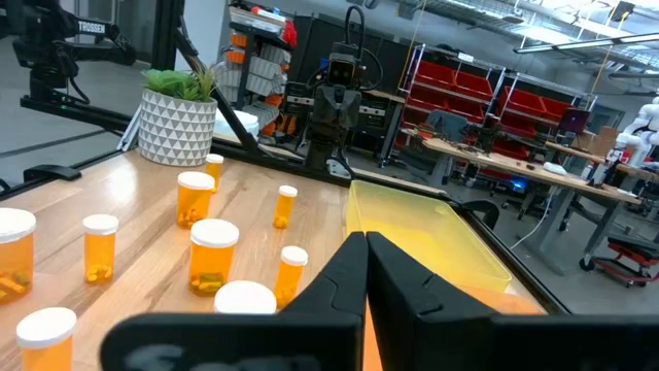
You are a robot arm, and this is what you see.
Along the approach axis only, how far from the fingertips to the white cap at [44, 329] (cm)? ~5.2 centimeters
how far left-right is the white cap at [44, 329] relative to the hand
Measure in cm. left by 17.4 centimeters
Q: Based on the wrist camera image, which vertical direction must the end effector shift to point directly at the white cap at [44, 329]? down
